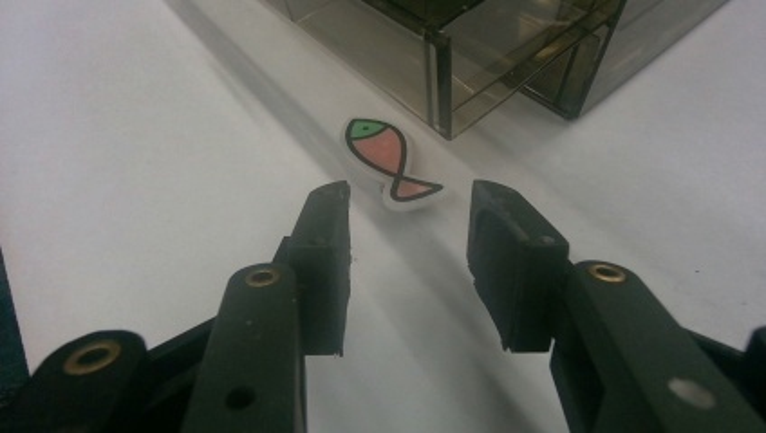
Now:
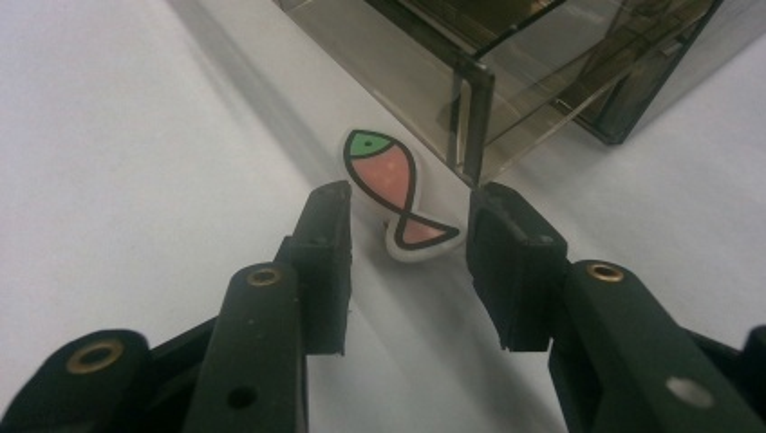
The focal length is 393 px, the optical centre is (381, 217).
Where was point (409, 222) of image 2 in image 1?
[401, 183]
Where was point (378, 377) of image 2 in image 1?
[381, 308]
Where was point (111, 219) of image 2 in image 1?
[150, 199]
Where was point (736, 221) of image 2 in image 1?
[675, 173]
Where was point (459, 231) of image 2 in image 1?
[443, 188]
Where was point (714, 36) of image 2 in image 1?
[636, 23]
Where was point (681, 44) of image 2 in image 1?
[609, 27]
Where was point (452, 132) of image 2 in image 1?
[428, 94]
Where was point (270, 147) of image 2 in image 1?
[282, 136]
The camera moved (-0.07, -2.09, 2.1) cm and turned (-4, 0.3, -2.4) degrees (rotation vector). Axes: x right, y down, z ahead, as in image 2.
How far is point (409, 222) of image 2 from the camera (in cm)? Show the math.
Same point in image 1: (401, 183)
Lens distortion: small
Corrected for the turn = (401, 183) rotated by (4, -0.3, 2.4) degrees = (401, 156)
Disparity in y = 156 − 222 = -66 px
Pixels from centre = 156 − 217 = -61 px
Depth = (focal length × move down − pixels from centre × move ahead) / disparity = (393 × (-2.09) − (-61) × 2.1) / (-66) = (-821.37 − (-128.1)) / (-66) = -693.27 / (-66) = 10.5 cm
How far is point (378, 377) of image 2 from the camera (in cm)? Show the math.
Same point in image 1: (381, 308)
Lens distortion: small
Corrected for the turn = (381, 308) rotated by (4, -0.3, 2.4) degrees = (376, 279)
Disparity in y = 279 − 377 = -98 px
Pixels from centre = 279 − 217 = 62 px
Depth = (focal length × move down − pixels from centre × move ahead) / disparity = (393 × (-2.09) − 62 × 2.1) / (-98) = (-821.37 − 130.2) / (-98) = -951.57 / (-98) = 9.7 cm
